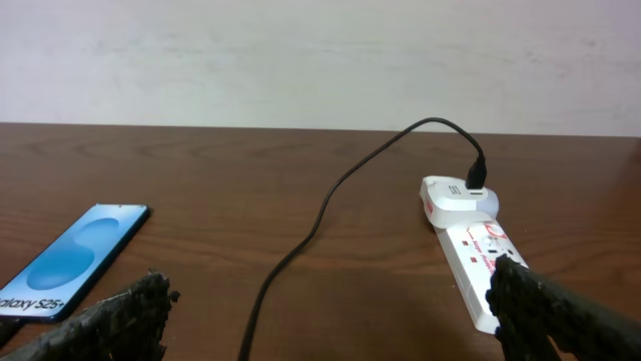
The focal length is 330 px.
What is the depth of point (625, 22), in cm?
49.9
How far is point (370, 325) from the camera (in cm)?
26.6
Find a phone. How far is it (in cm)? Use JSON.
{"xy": [43, 294], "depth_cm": 28.1}
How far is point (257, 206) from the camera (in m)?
0.408
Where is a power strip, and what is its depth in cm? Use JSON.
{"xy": [462, 209], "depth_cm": 32.2}
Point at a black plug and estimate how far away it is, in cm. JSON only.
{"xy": [477, 173], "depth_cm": 32.8}
